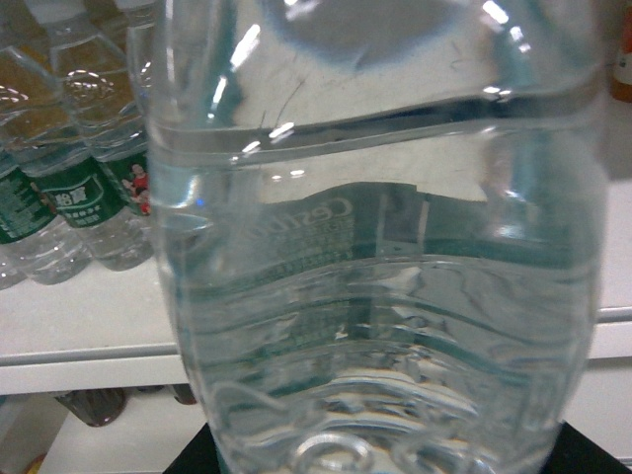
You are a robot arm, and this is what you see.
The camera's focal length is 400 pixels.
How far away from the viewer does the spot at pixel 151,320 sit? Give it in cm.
Depth: 33.1 cm.
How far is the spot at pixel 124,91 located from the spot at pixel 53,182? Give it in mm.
approx 102 mm
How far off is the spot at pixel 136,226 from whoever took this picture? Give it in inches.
I'd say 14.5 in.
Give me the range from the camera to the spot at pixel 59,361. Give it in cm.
It's 32.9 cm away.
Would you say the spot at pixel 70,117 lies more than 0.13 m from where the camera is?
yes
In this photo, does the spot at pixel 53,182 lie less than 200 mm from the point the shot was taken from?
no
